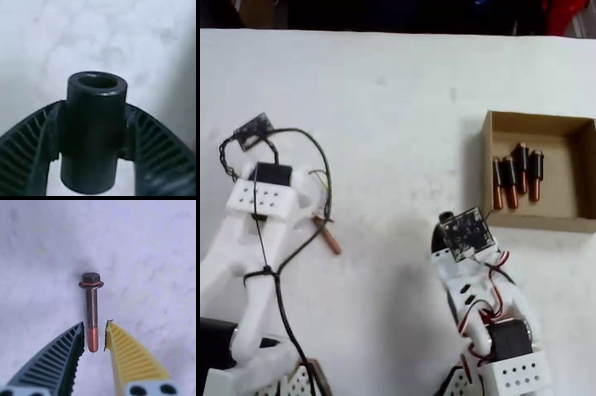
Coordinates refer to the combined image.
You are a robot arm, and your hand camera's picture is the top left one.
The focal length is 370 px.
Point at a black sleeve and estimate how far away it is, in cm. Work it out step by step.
Position in the image: (94, 130)
Opposite edges: (87, 193), (100, 71)
Apparent size = √((100 − 87)² + (193 − 71)²) = 123 px
Real size ≈ 4.2 cm
Depth = focal length × real size ÷ apparent size = 370 × 4.2 ÷ 123 = 12.6 cm
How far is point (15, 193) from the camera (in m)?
0.09
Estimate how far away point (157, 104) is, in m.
0.21
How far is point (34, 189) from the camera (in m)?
0.10
